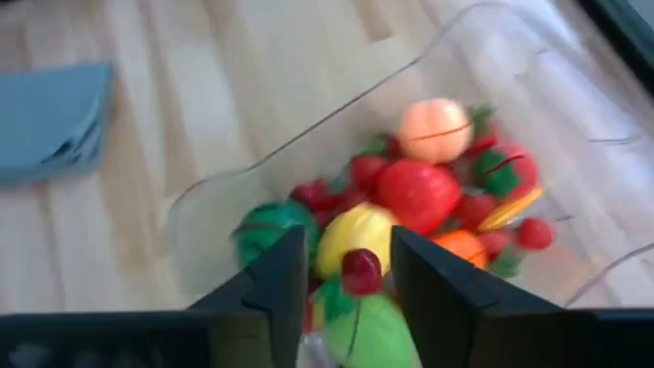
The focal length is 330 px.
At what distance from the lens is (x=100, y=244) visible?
0.283m

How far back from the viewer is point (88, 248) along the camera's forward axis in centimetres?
28.2

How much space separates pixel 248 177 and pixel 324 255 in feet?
0.390

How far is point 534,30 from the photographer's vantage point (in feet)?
1.077

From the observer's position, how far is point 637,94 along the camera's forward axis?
30.3 cm

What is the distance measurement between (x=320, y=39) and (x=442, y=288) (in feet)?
1.031

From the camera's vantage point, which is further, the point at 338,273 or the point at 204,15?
the point at 204,15

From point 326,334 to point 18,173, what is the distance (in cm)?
31.6

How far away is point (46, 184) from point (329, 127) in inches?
10.44

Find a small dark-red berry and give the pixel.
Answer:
(360, 270)

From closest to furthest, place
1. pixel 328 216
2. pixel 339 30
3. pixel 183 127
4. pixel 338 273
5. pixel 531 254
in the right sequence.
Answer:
pixel 338 273 → pixel 328 216 → pixel 531 254 → pixel 183 127 → pixel 339 30

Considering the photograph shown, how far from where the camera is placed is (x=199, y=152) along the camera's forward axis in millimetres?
304

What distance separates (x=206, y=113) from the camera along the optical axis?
316 millimetres

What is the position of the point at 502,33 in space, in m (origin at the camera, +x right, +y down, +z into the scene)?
(0.175, -0.149, 0.329)

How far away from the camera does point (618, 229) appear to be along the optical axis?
26.9 cm

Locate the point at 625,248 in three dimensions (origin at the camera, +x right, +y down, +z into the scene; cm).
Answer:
(24.1, 5.3, 26.5)

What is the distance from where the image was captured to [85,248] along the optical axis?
11.10 inches

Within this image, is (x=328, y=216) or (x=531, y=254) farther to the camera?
(x=531, y=254)
